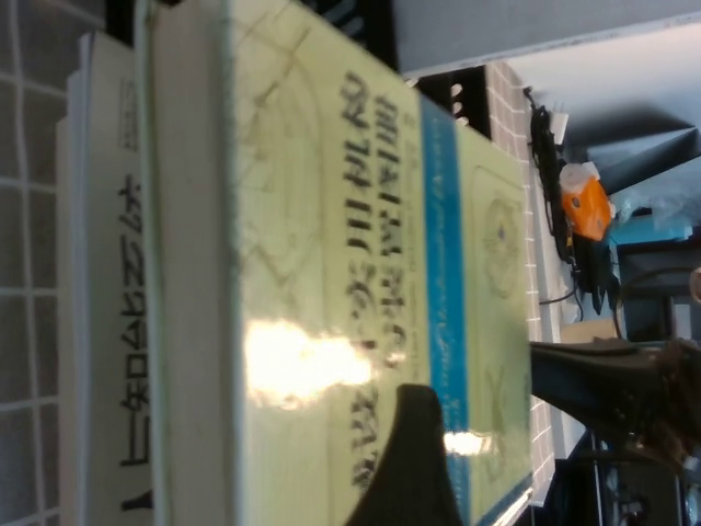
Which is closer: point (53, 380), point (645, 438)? point (53, 380)
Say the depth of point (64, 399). approximately 245 mm
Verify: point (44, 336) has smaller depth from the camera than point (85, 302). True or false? false
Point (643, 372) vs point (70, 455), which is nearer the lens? point (70, 455)
